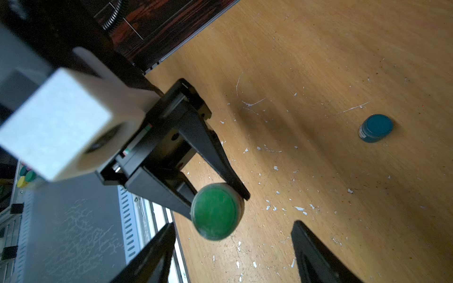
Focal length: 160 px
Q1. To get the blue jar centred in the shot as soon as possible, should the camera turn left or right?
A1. Right.

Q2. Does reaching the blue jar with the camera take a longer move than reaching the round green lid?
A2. Yes.

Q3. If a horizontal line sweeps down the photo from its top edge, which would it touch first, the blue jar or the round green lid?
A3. The blue jar.

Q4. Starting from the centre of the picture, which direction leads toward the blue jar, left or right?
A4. Right.

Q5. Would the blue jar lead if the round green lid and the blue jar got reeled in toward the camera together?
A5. No.

